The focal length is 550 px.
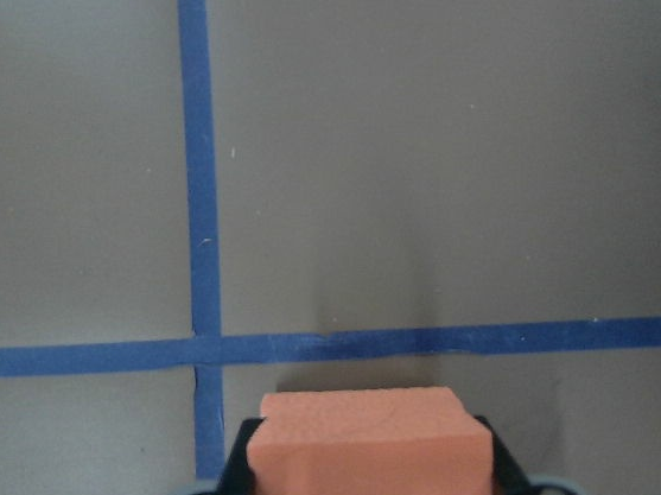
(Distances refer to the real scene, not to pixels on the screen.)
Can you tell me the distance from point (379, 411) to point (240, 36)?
0.132 metres

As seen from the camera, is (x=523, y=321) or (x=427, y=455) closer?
(x=427, y=455)

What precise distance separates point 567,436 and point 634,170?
0.090m

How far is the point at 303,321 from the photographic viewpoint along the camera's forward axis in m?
0.184

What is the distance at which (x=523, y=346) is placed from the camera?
0.182m

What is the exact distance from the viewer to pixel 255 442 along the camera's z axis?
5.02 inches

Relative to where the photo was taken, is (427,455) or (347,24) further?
(347,24)

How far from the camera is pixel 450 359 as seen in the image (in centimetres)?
18.2

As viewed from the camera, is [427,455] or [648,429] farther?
[648,429]

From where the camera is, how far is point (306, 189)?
7.36 inches

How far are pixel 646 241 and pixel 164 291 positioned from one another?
0.529 feet

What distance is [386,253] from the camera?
0.606 ft

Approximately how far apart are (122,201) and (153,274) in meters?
0.028

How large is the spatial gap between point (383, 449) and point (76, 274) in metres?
0.123

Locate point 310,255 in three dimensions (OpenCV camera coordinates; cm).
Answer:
(-0.7, 0.3, 18.5)

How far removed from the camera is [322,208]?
0.186 meters

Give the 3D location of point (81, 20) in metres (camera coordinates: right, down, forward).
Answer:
(-0.088, -0.080, 0.193)

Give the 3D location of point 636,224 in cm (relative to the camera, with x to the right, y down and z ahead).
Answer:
(10.1, -0.7, 18.3)

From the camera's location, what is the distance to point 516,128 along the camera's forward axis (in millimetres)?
186

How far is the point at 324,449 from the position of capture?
0.123 metres
